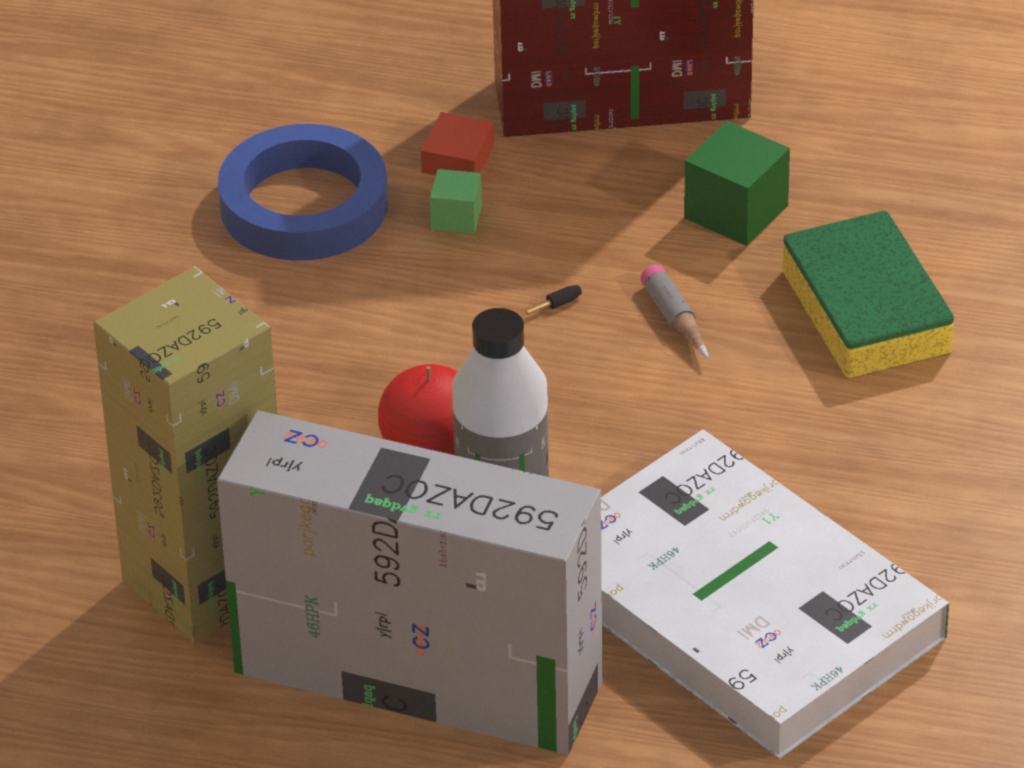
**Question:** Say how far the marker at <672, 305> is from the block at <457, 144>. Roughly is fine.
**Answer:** 0.2 m.

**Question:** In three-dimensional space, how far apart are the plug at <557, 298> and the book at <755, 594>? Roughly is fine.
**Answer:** 0.3 m.

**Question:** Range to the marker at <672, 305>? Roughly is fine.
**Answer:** 2.7 m.

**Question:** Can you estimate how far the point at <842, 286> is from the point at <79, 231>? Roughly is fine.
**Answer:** 0.5 m.

